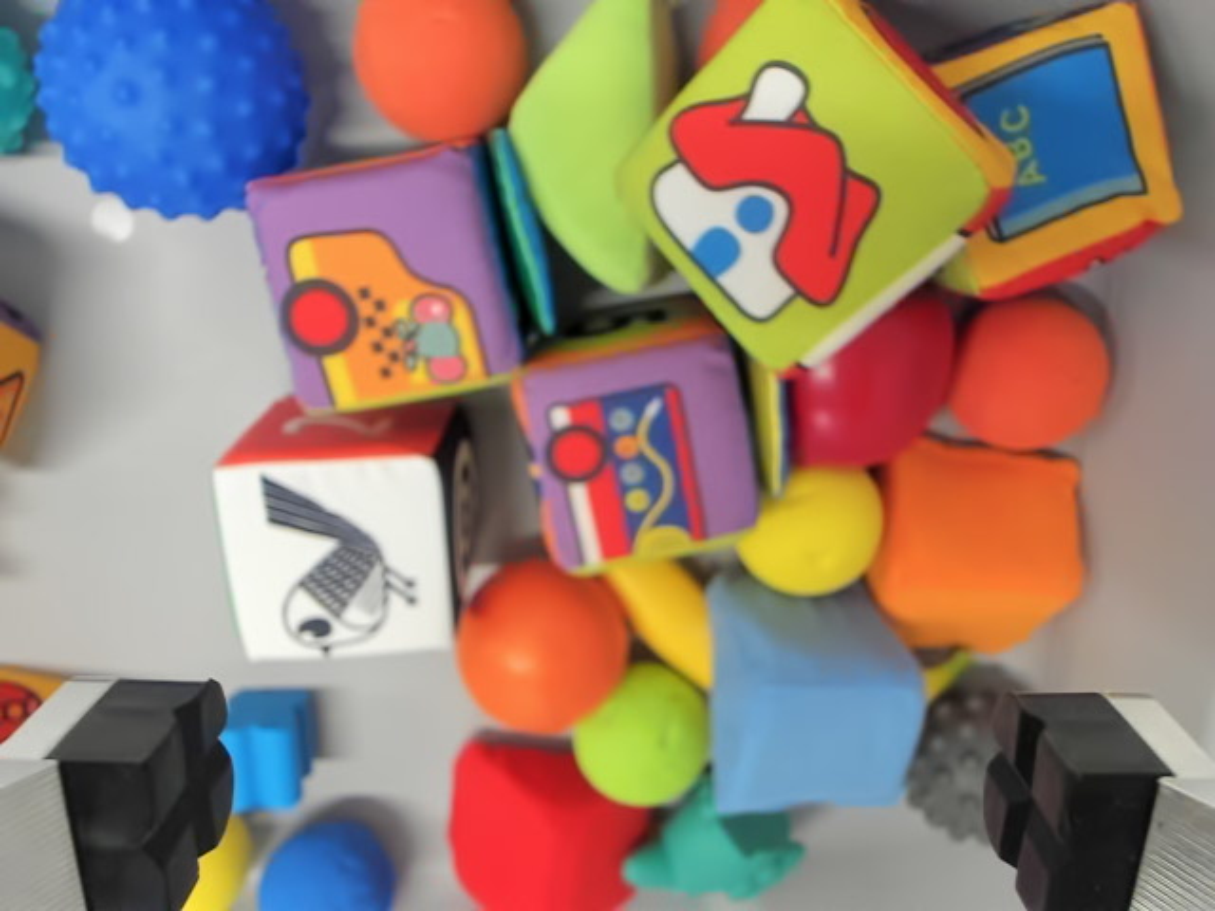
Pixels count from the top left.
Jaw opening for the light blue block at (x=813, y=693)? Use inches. about 3 in
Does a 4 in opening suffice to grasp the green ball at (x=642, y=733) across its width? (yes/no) yes
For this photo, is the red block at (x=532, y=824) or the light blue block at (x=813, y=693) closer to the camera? the light blue block
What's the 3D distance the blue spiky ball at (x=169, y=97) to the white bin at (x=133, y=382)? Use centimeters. about 15 cm
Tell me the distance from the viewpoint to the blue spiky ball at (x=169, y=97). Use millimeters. about 295 mm
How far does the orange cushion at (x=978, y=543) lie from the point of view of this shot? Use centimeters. about 40 cm
